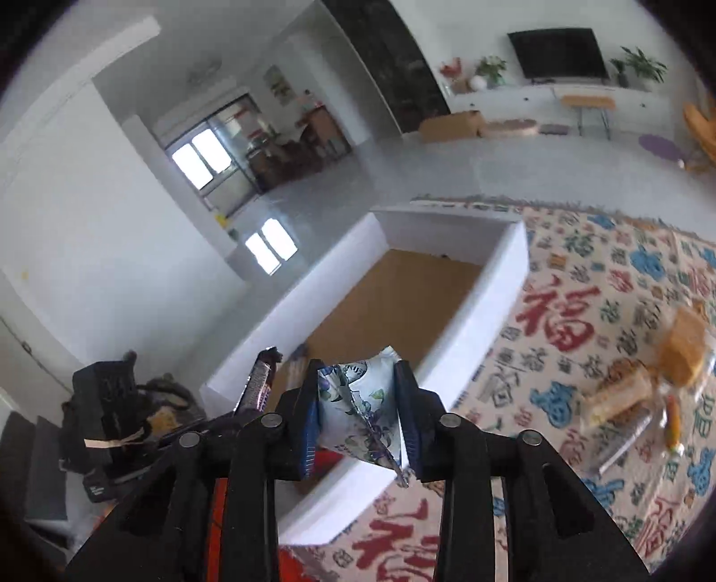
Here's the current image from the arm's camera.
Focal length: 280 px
Give the depth of the surface at (499, 419) relative to the camera. Answer in metres.
Answer: 0.261
Calculate the distance from the surface at (225, 305) to the surface at (499, 419). Answer in metres.
Answer: 2.064
Depth to the box @ (492, 308), please. Answer in metres.
Answer: 0.300
If I'm looking through this camera, how far away is the surface at (131, 228)? Answer in metres.
Answer: 1.361
How far are the box @ (492, 308) and the surface at (131, 228) from each other? Answer in metres.
Answer: 2.019
From where this photo was taken, how far away is the surface at (481, 254)? Answer in metres.
Answer: 0.400
